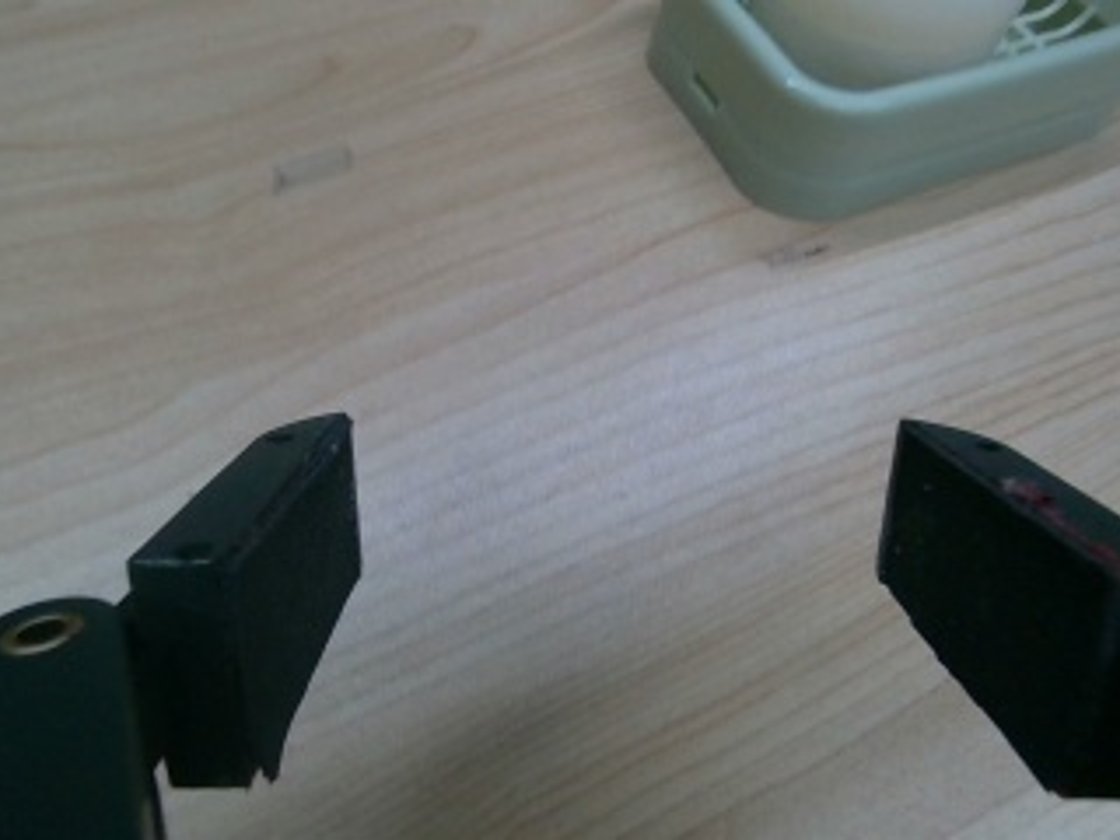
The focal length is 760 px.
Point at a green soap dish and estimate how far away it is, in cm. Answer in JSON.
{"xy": [827, 148], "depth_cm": 17.9}
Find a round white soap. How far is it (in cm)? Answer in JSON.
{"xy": [859, 43], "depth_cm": 17.6}
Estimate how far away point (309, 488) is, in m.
0.08
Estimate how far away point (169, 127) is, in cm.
20.1
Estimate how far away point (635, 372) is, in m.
0.17
